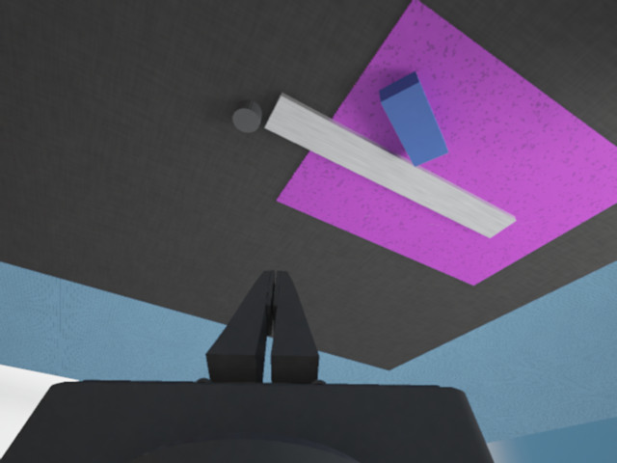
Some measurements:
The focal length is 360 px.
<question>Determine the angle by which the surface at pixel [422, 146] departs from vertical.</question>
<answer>90 deg</answer>
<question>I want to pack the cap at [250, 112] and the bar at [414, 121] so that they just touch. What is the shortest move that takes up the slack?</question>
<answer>3.8 inches</answer>
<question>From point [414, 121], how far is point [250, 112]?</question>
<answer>5.1 inches</answer>
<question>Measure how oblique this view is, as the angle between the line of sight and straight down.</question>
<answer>48 deg</answer>
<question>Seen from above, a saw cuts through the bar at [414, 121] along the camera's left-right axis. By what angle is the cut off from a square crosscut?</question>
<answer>36 deg</answer>
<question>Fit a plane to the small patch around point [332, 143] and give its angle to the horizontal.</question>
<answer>0 deg</answer>
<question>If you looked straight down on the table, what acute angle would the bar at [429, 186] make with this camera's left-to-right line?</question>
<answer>28 deg</answer>
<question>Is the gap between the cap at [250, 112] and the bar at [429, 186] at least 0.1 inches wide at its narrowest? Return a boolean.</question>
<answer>true</answer>
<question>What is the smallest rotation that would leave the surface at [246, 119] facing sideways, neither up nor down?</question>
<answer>90 deg</answer>
